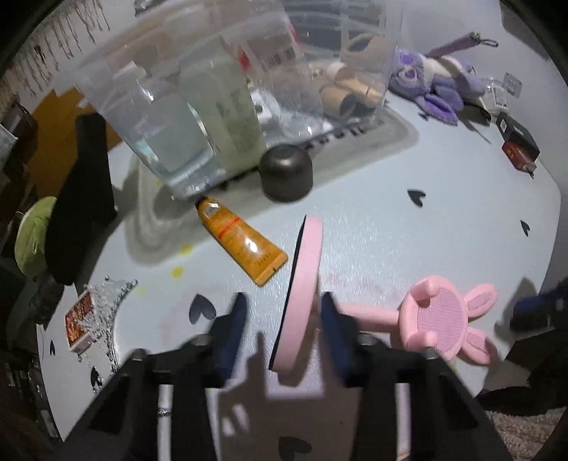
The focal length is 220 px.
Is the point at (276,291) less than 10 cm away from where the picture was taken? Answer yes or no.
no

Is the point at (442,105) less than 10 cm away from where the picture was taken? Answer yes or no.
no

Is the point at (399,266) less than 26 cm away from where the picture was taken? Answer yes or no.
yes

